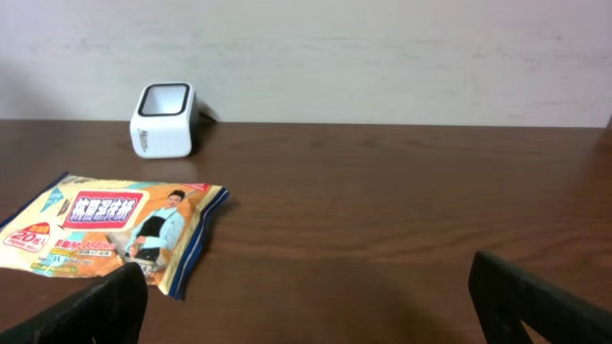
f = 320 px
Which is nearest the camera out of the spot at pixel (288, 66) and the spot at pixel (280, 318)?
The spot at pixel (280, 318).
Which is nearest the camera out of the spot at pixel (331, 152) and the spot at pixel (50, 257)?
The spot at pixel (50, 257).
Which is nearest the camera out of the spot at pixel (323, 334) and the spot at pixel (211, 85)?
The spot at pixel (323, 334).
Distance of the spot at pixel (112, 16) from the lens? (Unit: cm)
51.8 cm.
